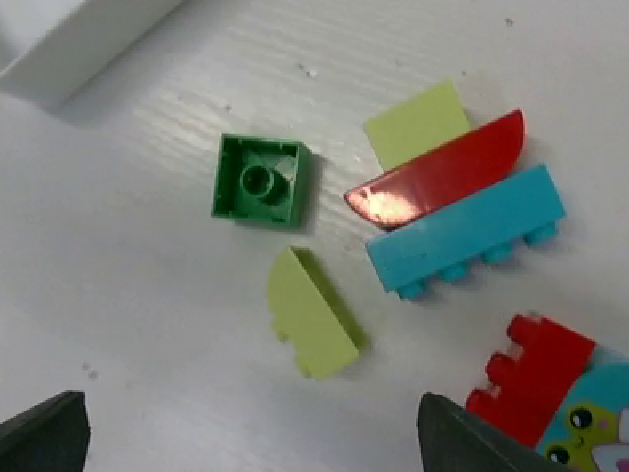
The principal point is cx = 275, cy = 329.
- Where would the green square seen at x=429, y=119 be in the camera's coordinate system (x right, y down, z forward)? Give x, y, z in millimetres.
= [52, -71, 210]
